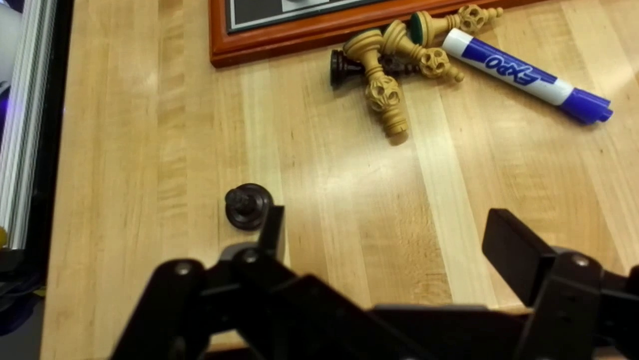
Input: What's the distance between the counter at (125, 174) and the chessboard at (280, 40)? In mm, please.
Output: 174 millimetres
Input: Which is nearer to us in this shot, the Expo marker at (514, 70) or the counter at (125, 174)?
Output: the Expo marker
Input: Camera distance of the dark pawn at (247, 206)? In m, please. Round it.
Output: 0.26 metres
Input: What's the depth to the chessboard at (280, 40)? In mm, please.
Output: 303 millimetres
